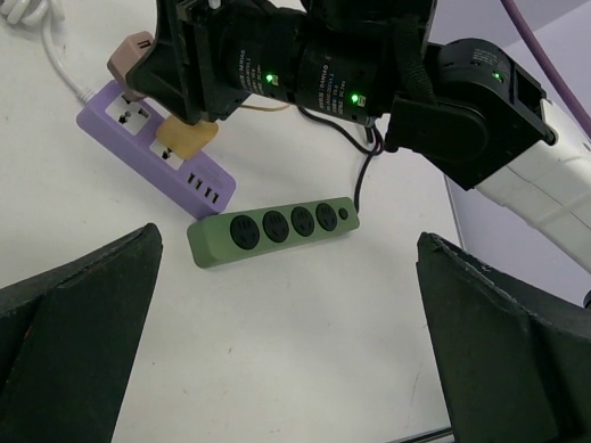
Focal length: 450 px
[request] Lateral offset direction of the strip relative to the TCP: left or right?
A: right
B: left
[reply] B: left
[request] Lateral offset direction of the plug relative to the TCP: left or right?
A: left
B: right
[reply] A: left
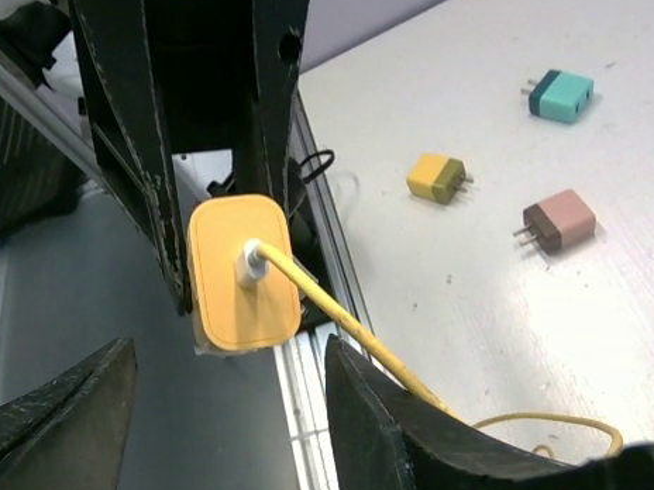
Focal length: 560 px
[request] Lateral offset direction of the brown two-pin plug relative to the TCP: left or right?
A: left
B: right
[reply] B: right
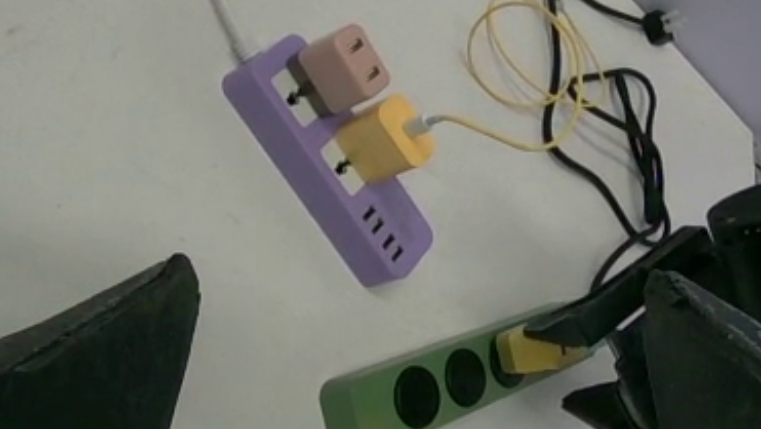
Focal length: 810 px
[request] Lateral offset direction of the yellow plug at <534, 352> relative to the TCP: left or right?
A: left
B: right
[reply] B: right
